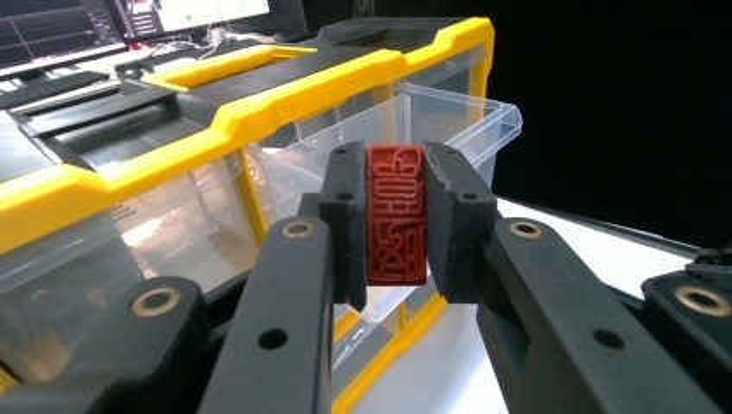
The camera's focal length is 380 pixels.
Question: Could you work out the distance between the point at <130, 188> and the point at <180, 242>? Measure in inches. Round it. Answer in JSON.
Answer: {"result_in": 2}

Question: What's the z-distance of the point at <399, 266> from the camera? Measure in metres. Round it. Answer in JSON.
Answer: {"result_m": 0.11}

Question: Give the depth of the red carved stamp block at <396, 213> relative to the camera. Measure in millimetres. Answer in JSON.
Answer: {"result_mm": 106}

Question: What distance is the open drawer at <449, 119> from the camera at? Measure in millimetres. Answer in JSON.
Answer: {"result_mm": 238}

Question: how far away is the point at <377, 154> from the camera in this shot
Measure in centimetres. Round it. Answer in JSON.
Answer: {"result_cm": 11}

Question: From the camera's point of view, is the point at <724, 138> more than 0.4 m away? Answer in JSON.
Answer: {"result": true}

